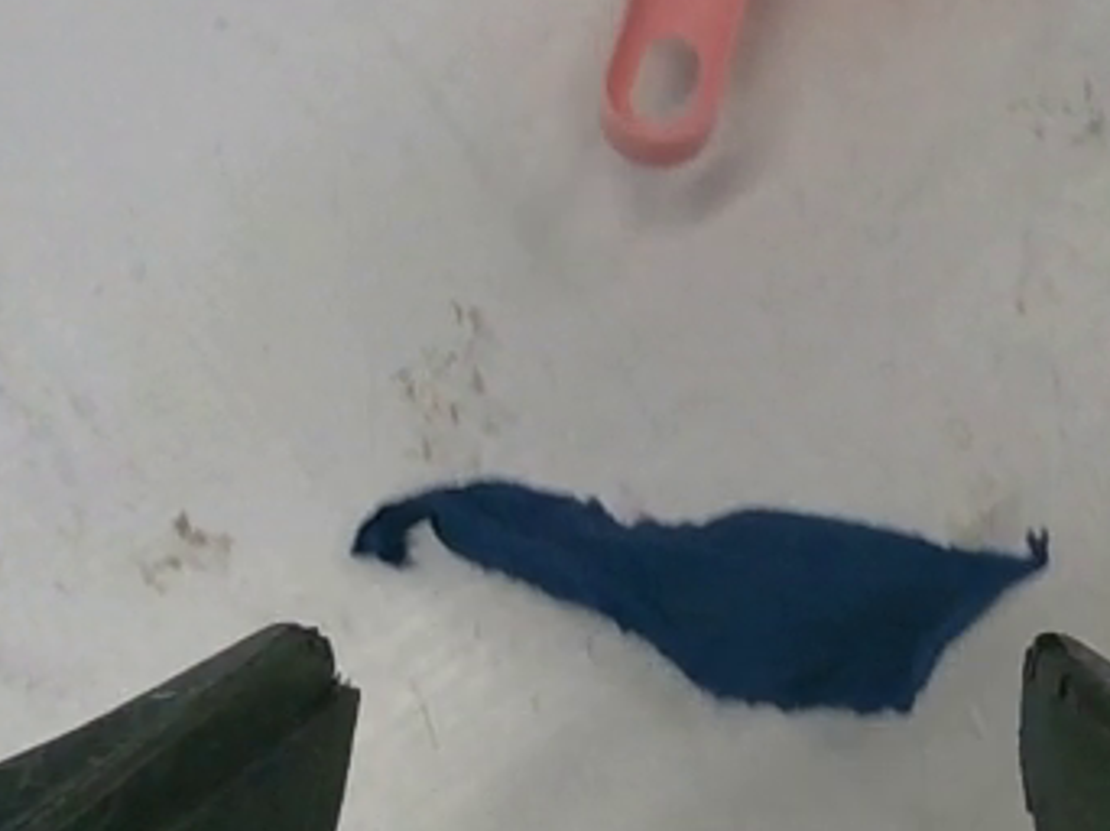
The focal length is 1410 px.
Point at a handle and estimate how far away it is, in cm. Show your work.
Position in the image: (666, 73)
Edges: (626, 3), (739, 35)
Size in the image = √((739 − 626)² + (35 − 3)²) = 117 px
Physical size ≈ 2.6 cm
Depth = focal length × physical size / size in the image = 1410 × 2.6 / 117 = 31.3 cm
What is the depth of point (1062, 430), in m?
0.335
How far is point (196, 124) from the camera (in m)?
0.334
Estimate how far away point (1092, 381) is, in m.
0.337
